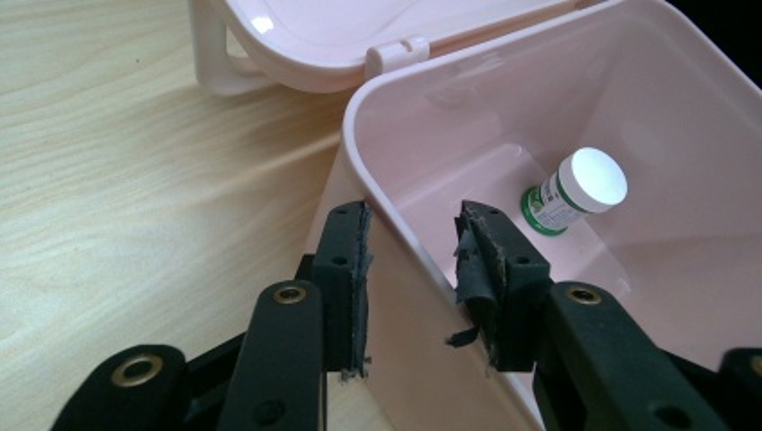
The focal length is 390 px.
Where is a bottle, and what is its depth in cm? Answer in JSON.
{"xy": [583, 189], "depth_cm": 22.8}
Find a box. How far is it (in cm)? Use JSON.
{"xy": [610, 79], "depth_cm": 23.7}
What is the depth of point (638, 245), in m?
0.267
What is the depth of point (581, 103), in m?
0.257
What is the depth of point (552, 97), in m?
0.255
